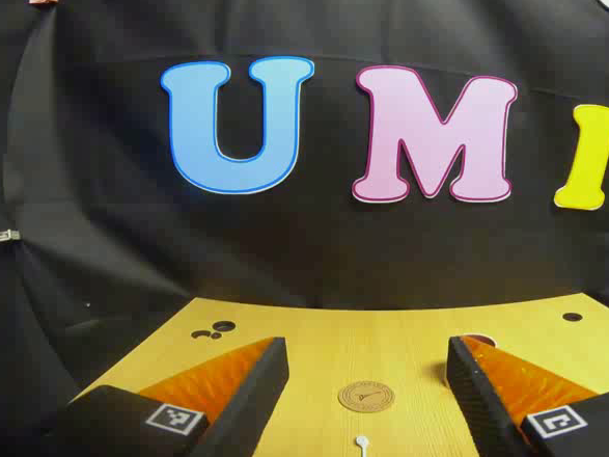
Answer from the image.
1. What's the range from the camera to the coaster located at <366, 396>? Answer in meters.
0.466
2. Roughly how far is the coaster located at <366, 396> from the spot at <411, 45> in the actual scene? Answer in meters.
0.751
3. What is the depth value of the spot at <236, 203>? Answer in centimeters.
71.8
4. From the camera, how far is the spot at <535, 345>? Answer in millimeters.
502
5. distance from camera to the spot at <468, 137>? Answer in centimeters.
60.8
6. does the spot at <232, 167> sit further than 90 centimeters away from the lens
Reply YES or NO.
NO
